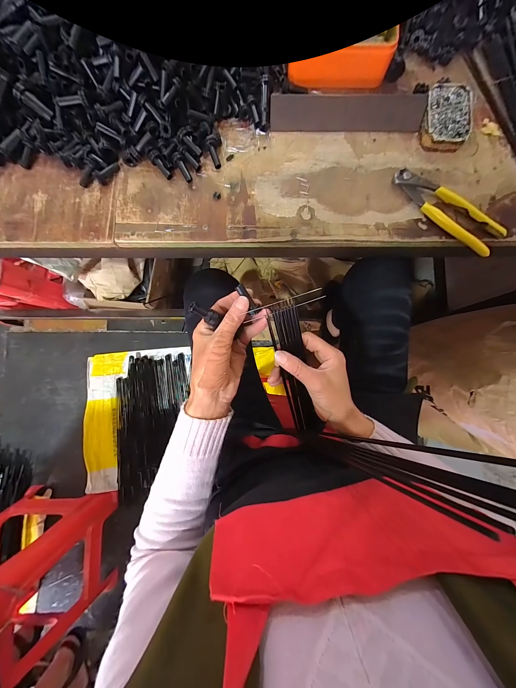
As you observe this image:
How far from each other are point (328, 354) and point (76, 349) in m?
1.173

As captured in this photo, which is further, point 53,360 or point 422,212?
point 53,360

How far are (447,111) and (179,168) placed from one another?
38.7 centimetres

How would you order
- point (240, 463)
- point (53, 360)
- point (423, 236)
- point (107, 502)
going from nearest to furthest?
point (423, 236) < point (240, 463) < point (107, 502) < point (53, 360)

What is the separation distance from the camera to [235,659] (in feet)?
0.442

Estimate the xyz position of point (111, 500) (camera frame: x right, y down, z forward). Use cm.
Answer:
(-57.8, 61.7, 96.6)

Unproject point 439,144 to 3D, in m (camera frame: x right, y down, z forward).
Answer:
(0.254, -0.279, 0.343)

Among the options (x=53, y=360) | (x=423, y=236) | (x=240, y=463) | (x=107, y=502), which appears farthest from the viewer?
(x=53, y=360)

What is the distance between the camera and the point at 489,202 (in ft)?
1.141

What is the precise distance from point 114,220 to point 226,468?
0.418 meters

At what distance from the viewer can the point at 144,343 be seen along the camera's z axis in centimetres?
108.8

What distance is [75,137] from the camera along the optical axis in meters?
0.353

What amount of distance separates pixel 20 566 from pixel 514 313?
1.372m

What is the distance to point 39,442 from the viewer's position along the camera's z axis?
1006 millimetres

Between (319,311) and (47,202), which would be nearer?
(47,202)

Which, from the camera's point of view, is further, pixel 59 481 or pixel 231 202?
pixel 59 481

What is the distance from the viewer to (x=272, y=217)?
0.356 metres

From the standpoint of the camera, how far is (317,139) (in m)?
0.366

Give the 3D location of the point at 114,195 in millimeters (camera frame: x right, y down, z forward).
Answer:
(-211, -218, 361)

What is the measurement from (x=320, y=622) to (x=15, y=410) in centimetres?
135.3

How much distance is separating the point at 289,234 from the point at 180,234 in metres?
0.158

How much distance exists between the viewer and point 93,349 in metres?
1.075

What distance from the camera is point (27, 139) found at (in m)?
0.352
